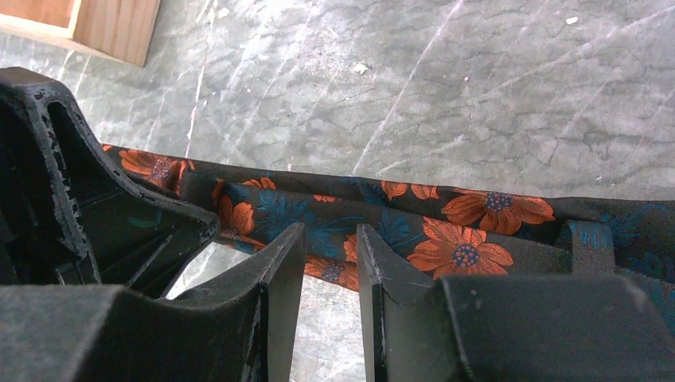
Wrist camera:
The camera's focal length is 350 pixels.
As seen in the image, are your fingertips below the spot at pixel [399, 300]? No.
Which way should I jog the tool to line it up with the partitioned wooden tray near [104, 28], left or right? Pretty sure it's left.
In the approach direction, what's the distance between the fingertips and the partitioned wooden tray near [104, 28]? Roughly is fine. Around 6 inches to go.
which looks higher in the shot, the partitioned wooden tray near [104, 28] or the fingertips In the shot, the partitioned wooden tray near [104, 28] appears higher than the fingertips.
